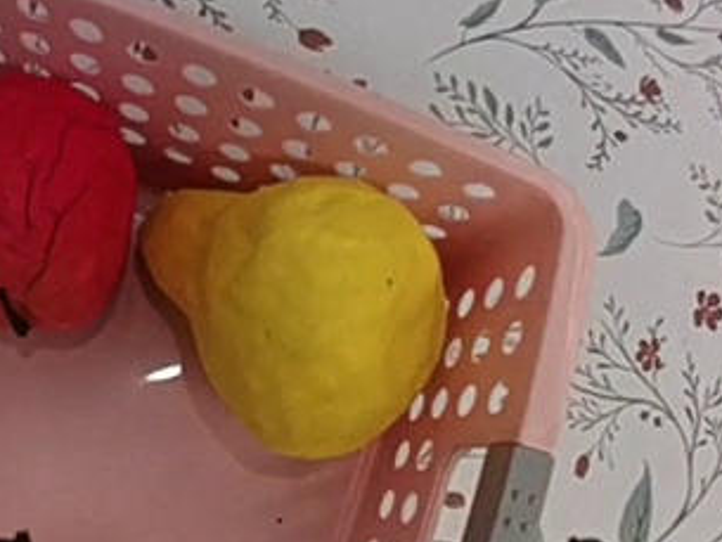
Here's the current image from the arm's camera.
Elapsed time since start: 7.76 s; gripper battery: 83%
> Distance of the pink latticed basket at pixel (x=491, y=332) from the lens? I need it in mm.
204
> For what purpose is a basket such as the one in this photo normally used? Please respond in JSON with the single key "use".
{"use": "holding and storing items"}
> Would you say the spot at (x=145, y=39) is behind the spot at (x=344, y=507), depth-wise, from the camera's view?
Nope
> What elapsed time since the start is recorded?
7.76 s
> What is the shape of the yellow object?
The yellow object is pear-shaped, with a broad rounded body that tapers to a narrower end.
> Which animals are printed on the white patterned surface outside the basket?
The white surface is printed with flowers and leafy stems rather than animals.
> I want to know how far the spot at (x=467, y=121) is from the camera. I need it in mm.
285
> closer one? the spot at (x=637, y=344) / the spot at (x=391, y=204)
spot at (x=391, y=204)
